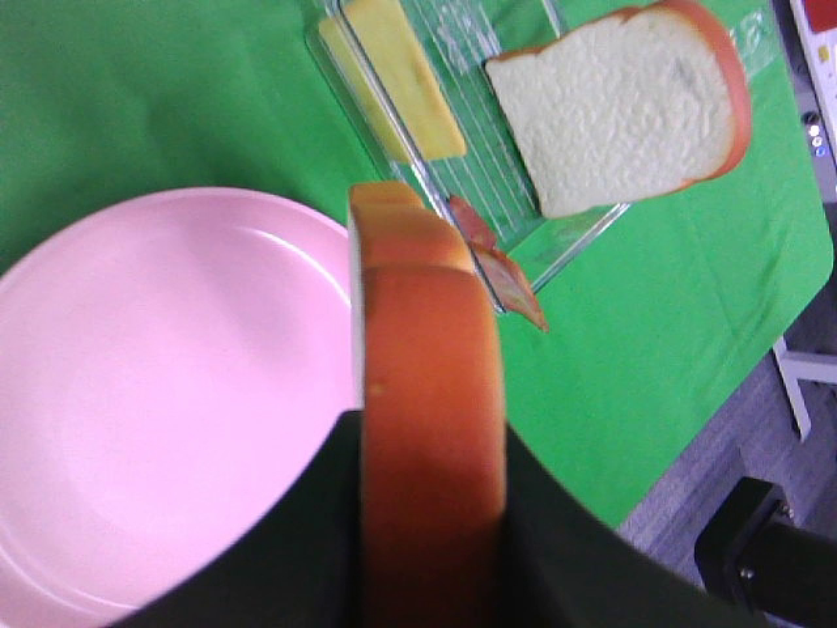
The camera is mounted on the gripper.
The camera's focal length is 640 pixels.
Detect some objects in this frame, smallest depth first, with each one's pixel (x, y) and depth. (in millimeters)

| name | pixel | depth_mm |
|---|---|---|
| yellow cheese slice | [382, 28] | 277 |
| pink plate | [171, 363] | 291 |
| reddish-brown meat slice | [513, 289] | 314 |

